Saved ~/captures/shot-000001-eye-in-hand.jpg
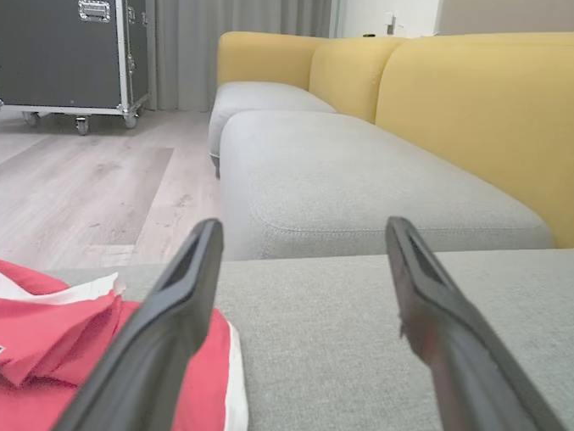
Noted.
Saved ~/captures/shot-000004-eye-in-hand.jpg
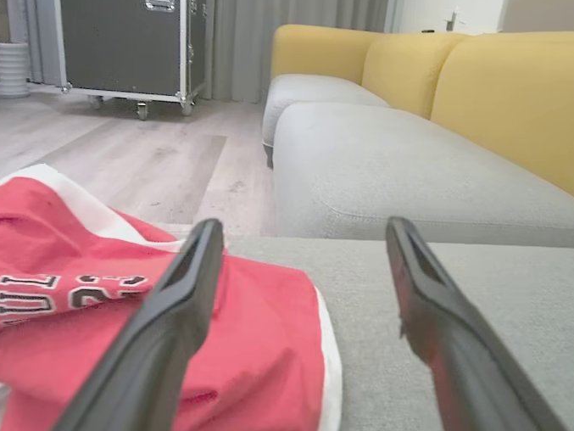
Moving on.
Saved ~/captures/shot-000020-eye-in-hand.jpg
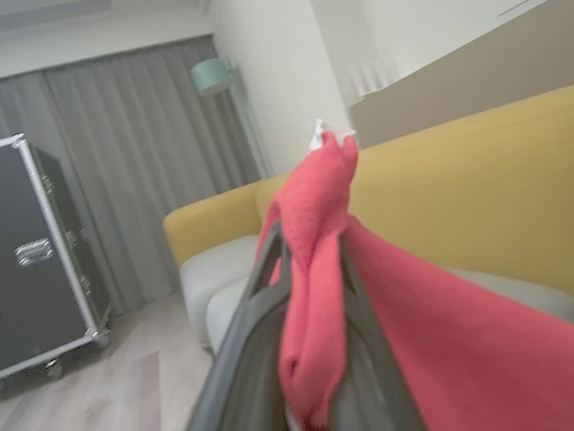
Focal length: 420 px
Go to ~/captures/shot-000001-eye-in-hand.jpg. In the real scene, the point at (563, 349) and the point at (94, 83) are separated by 2.5 m, point to point.
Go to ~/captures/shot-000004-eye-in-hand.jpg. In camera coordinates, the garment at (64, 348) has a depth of 0.2 m.
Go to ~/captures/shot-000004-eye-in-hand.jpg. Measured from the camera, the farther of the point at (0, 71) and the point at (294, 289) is the point at (0, 71).
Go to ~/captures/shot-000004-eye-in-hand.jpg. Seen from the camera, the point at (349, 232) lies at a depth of 0.6 m.
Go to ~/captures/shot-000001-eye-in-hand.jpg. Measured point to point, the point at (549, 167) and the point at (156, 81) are 3.2 m apart.
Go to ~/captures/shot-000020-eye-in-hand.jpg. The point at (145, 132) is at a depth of 3.5 m.
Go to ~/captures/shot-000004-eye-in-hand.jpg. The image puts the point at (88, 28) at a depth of 2.3 m.
